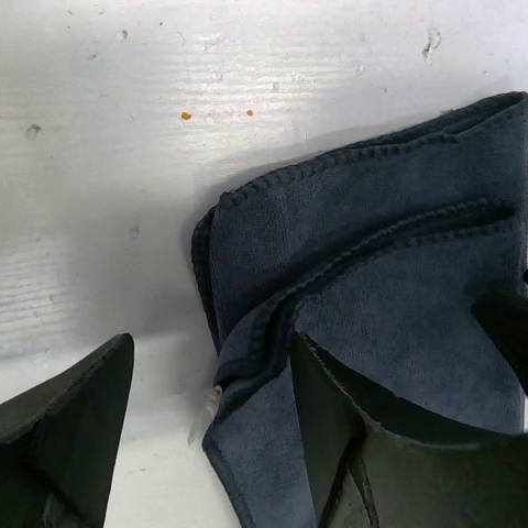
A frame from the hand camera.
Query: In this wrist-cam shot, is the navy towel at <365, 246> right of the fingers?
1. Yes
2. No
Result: 1. Yes
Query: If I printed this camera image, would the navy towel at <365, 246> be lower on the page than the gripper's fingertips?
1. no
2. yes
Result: 1. no
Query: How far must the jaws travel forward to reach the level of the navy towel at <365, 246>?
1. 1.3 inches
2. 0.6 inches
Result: 1. 1.3 inches
